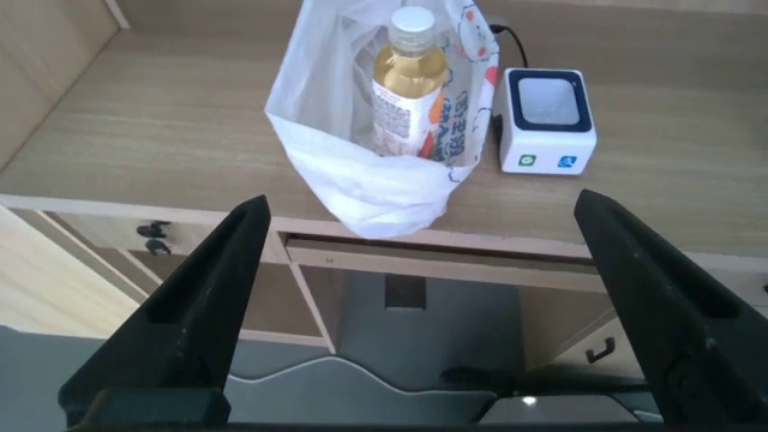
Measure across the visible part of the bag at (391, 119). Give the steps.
Physical size ≈ 21.8 cm
Opposite edges: (269, 119), (489, 119)
Apparent size = 489 − 269 = 220 px
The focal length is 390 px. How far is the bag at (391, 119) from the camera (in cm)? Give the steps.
Distance = focal length × physical size ÷ apparent size = 390 × 21.8 ÷ 220 = 38.6 cm
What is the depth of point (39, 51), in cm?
49.6
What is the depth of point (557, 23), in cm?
65.2
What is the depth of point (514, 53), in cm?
60.2
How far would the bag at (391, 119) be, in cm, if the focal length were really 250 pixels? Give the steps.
Distance = focal length × physical size ÷ apparent size = 250 × 21.8 ÷ 220 = 24.8 cm
